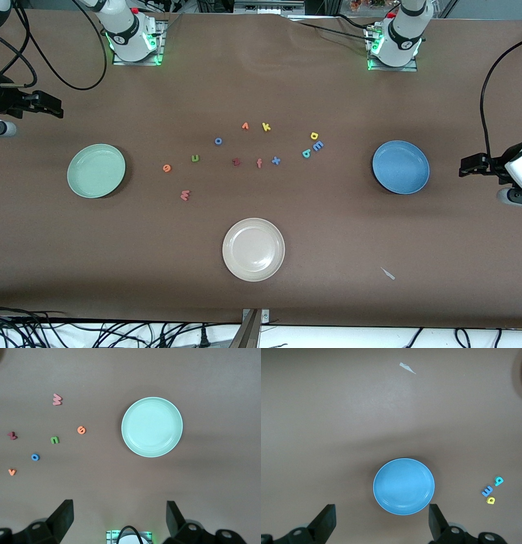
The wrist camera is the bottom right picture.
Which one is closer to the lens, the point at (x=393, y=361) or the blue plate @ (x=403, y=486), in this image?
It's the point at (x=393, y=361).
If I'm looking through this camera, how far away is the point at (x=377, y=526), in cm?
About 55.9cm.
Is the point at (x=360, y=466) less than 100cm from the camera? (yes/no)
Yes.
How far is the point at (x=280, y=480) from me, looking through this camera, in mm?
Estimated at 514mm.
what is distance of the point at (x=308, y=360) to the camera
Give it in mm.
Around 445mm.
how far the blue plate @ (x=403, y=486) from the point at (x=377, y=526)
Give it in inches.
approx 7.0in
